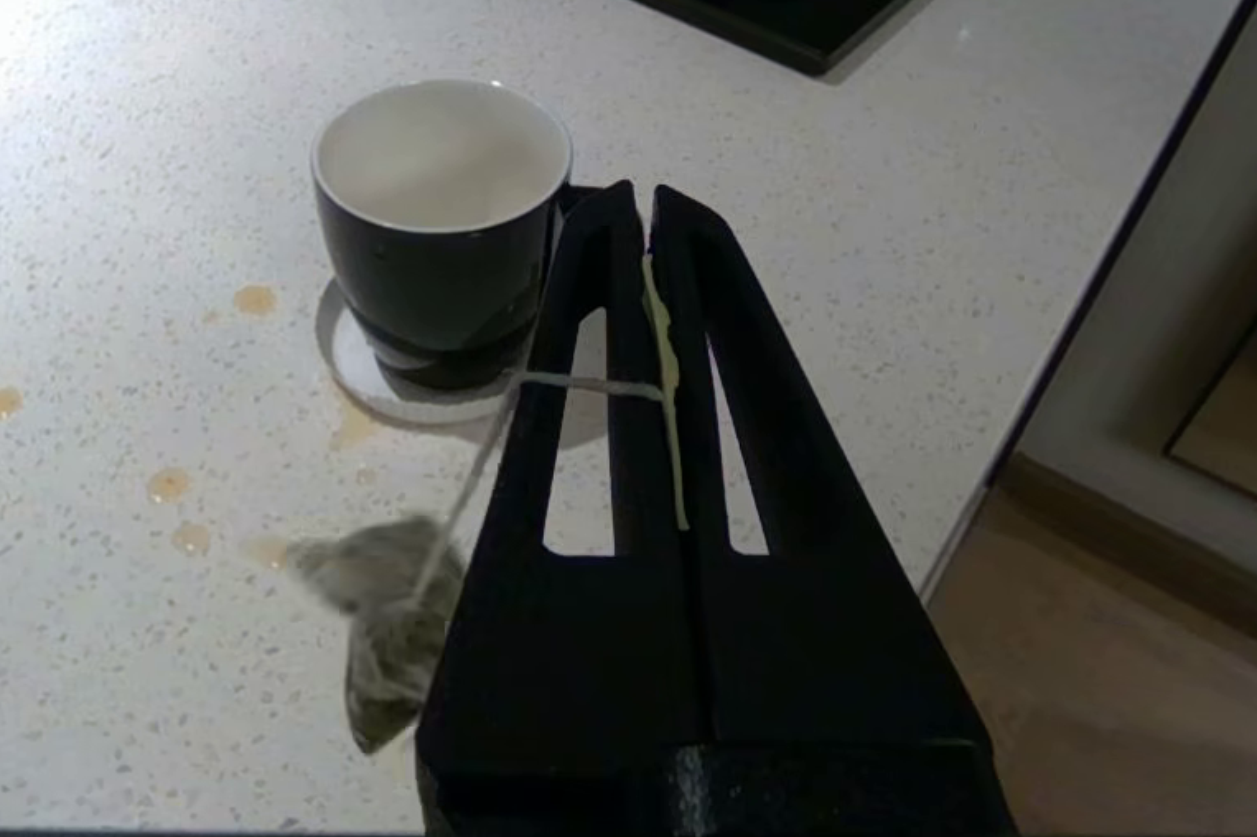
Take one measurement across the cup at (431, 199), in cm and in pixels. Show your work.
Physical span ≈ 11.4 cm
Endpoints: (392, 372), (459, 81)
Span in the image = sqrt((459 - 392)^2 + (372 - 81)^2) = 299 px
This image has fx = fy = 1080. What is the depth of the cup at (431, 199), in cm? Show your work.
Distance from the camera = focal length * physical span / span in the image = 1080 * 11.4 / 299 = 41.2 cm
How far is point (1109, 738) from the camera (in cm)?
116.2
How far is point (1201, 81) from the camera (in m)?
0.619
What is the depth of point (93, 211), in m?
0.493
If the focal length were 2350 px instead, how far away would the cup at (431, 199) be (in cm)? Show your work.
Distance from the camera = focal length * physical span / span in the image = 2350 * 11.4 / 299 = 89.6 cm
